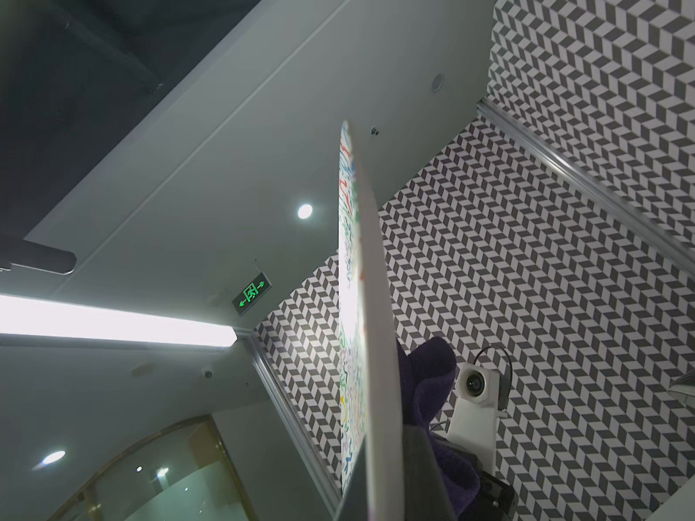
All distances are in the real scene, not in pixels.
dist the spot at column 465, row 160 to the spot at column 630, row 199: 15.9 in
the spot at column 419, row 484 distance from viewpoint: 2.5 in
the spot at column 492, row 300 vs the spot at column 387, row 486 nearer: the spot at column 387, row 486
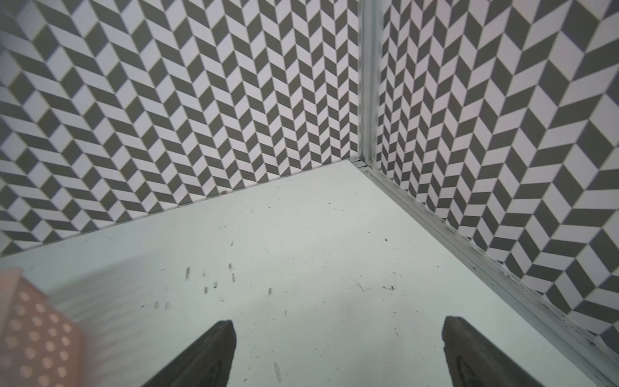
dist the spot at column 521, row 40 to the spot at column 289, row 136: 14.1 in
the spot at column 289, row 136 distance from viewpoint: 18.0 in
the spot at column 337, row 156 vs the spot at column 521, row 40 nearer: the spot at column 521, row 40
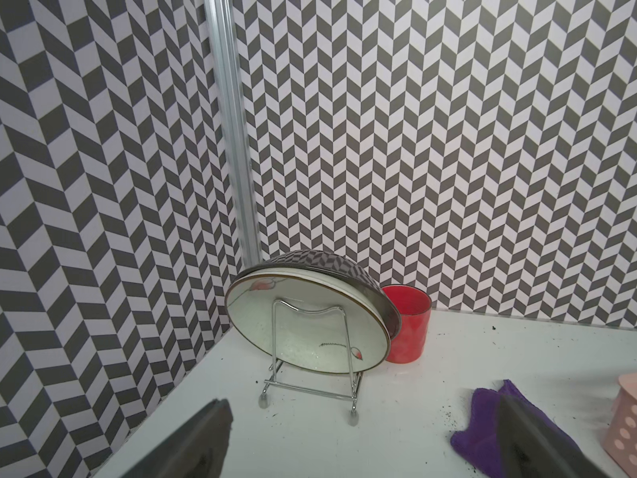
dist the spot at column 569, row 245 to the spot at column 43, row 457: 30.0 in
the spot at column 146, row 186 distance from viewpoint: 14.4 in
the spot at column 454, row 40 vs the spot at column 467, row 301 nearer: the spot at column 454, row 40
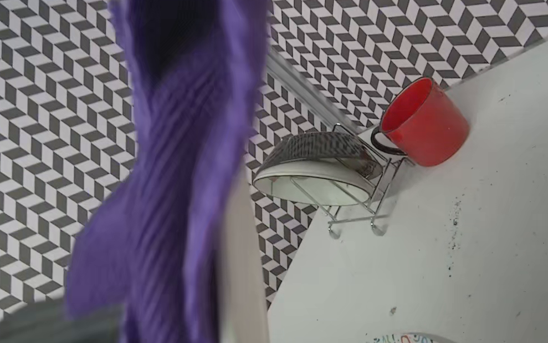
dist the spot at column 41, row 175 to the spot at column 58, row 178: 1.1 in
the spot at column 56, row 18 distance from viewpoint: 26.1 in
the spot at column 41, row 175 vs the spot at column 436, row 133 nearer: the spot at column 436, row 133
